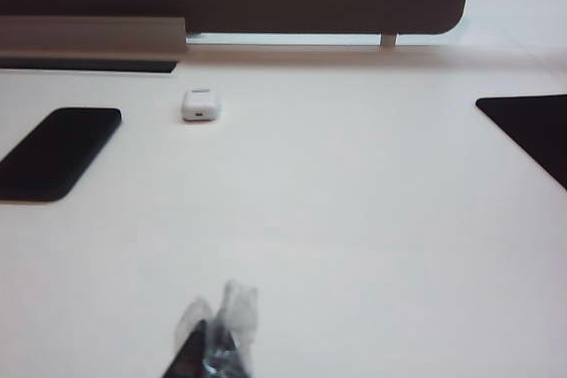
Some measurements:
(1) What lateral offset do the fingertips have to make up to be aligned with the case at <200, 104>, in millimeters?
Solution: Left by 60 millimeters.
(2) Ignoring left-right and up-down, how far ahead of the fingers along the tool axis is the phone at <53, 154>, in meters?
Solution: 0.310 meters.
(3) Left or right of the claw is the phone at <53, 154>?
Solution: Left.
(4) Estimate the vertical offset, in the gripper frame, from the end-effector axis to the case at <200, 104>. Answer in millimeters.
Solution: Down by 138 millimeters.
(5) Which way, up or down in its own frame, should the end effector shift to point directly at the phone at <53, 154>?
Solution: Down.
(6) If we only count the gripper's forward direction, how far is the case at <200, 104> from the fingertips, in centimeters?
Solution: 40.0 centimeters.
